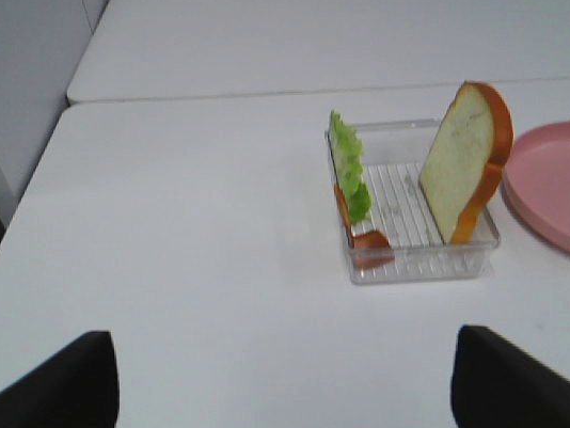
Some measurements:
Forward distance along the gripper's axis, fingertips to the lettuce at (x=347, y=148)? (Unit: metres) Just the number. 0.400
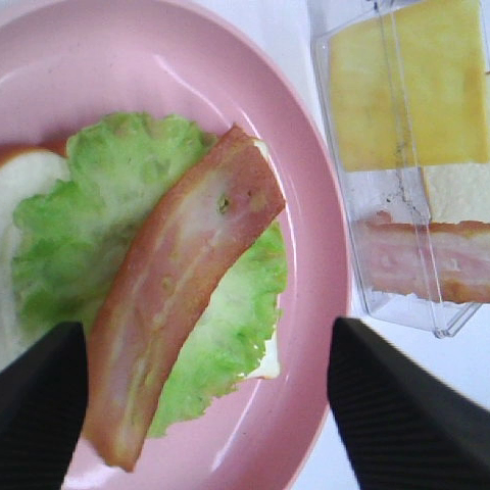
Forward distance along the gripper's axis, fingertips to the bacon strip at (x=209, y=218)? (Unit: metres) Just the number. 0.073
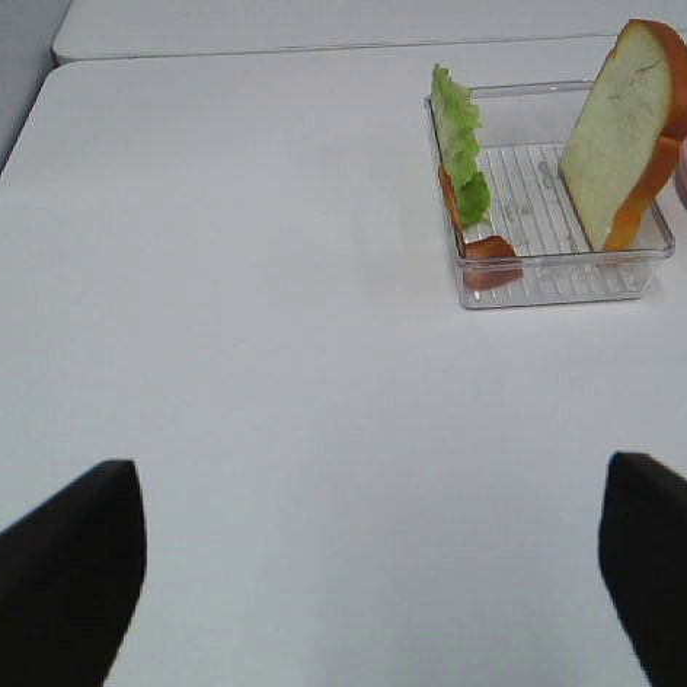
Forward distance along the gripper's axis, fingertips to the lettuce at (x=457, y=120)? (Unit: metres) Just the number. 0.394
